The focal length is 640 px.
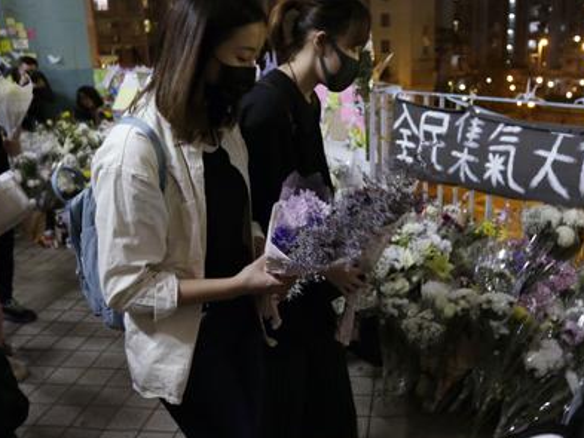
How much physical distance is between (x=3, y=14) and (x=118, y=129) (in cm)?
742

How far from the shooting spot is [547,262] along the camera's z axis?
2.92 meters

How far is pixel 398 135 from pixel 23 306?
289 cm

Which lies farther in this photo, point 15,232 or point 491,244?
point 15,232

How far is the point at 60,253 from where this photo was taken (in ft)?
19.0

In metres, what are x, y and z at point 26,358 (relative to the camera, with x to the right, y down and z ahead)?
(-1.63, 0.86, 3.91)

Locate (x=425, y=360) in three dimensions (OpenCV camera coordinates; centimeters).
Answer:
(64, 68, 306)

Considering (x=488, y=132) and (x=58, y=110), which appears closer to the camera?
(x=488, y=132)

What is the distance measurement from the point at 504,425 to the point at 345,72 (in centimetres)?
169

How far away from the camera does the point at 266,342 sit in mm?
2072

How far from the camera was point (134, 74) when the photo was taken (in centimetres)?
575

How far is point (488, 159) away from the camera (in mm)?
3571

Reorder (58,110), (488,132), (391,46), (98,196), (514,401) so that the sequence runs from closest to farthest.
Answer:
(98,196) < (514,401) < (488,132) < (58,110) < (391,46)

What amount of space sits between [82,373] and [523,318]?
8.11 ft

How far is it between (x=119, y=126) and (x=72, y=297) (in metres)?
3.47

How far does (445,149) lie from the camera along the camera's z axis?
12.4 ft

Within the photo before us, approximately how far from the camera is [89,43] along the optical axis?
784 cm

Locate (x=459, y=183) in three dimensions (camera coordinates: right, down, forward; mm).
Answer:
(985, -207, 3766)

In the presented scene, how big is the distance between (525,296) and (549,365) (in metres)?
0.34

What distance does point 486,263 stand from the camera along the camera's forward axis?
117 inches

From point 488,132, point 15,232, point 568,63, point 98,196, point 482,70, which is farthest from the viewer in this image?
point 568,63

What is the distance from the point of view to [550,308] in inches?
106

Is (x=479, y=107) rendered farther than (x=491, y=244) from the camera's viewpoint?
Yes
